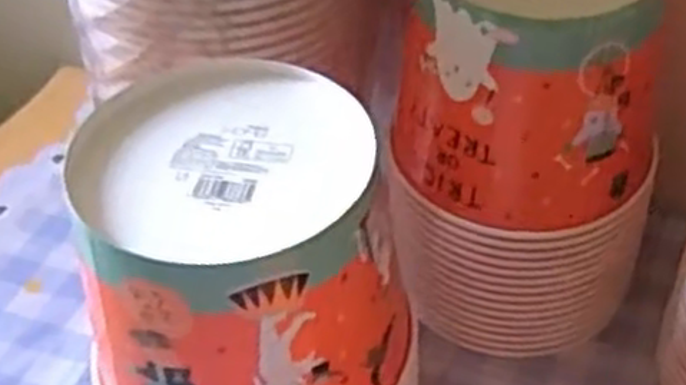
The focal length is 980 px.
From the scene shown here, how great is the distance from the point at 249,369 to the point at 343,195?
0.287ft

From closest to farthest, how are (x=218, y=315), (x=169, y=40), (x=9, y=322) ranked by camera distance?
(x=218, y=315) → (x=169, y=40) → (x=9, y=322)

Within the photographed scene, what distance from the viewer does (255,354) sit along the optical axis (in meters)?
0.435

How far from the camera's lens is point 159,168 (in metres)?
0.457

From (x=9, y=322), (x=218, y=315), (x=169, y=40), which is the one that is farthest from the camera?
(x=9, y=322)

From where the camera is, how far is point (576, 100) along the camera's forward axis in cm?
48.6

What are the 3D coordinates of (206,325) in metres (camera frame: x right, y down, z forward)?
(-0.055, 0.055, 0.424)

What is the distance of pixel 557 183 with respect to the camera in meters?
0.522

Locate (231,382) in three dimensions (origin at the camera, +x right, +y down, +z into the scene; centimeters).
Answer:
(-4.7, 8.4, 44.7)

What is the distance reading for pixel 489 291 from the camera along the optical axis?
0.586 metres

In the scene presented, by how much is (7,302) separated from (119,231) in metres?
0.291

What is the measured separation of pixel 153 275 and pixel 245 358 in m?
0.056

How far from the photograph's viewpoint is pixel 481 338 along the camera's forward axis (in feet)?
1.992

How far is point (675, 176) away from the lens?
704 mm

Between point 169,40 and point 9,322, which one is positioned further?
point 9,322

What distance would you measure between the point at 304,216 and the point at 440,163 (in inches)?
5.54

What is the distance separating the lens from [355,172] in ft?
1.426

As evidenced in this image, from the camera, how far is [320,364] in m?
0.451

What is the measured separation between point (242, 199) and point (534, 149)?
0.158 meters

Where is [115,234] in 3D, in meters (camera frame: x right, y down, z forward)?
(-0.091, 0.017, 0.427)

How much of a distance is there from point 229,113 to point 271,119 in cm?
2.0

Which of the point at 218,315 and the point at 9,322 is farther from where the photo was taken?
the point at 9,322
